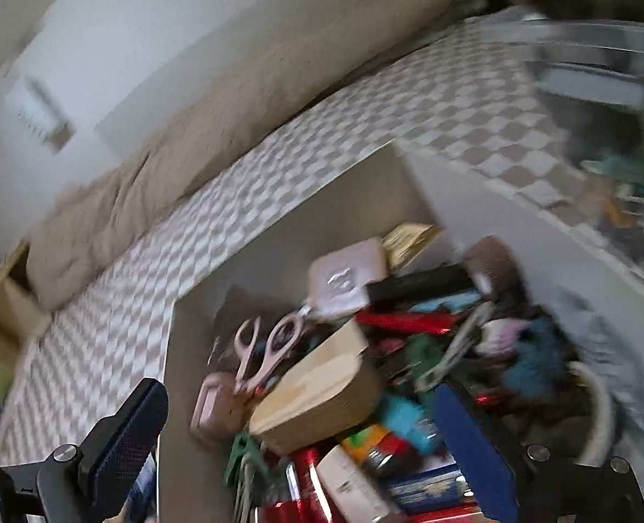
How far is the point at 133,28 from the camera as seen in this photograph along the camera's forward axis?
852 mm

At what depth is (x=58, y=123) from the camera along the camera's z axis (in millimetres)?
869

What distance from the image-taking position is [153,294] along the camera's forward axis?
0.625 m

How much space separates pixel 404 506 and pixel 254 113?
922 mm

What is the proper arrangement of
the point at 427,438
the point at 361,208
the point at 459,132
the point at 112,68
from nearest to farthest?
the point at 427,438 → the point at 361,208 → the point at 459,132 → the point at 112,68

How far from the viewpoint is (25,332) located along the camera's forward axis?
0.973 m

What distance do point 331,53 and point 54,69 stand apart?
1031 mm

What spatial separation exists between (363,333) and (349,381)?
6.7cm

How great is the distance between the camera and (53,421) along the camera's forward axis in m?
0.513

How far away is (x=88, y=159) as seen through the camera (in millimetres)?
1053

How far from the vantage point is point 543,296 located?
0.185m

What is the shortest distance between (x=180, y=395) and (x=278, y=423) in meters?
0.097

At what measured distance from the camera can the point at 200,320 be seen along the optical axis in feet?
1.038

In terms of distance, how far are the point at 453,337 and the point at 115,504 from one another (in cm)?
17.5

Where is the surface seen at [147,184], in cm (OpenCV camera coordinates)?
(-54.0, -25.1, 93.8)

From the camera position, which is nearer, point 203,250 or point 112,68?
point 203,250

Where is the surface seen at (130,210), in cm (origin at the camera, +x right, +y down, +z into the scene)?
(-60.4, -17.4, 94.0)

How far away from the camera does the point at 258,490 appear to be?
18.2 centimetres

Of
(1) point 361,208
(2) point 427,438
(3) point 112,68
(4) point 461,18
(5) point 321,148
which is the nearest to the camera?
(2) point 427,438

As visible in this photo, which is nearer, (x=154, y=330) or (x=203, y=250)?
(x=154, y=330)

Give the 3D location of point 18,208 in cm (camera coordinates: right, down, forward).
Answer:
(-132.3, -27.5, 102.4)

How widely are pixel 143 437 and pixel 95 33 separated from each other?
137.9 centimetres

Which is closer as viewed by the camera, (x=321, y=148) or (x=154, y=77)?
(x=321, y=148)
